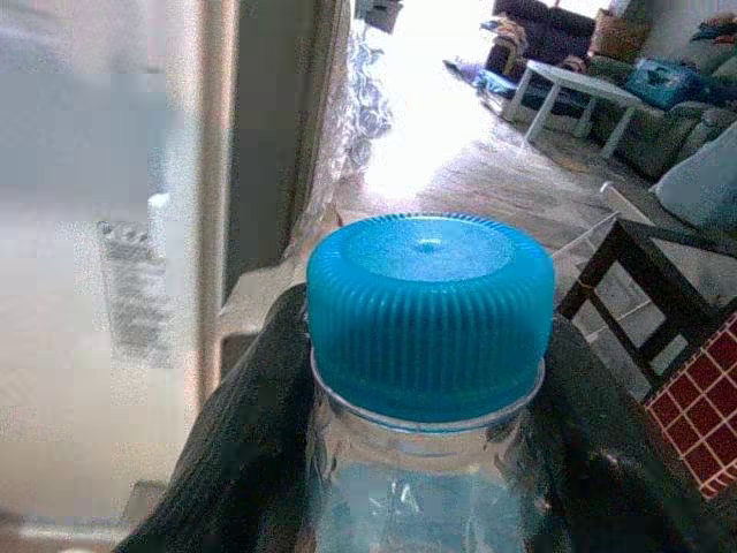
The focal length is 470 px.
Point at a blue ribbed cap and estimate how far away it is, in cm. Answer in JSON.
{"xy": [431, 305], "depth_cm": 5.5}
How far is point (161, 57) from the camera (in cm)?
16.9
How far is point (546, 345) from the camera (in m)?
0.07
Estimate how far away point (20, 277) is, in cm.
22.5
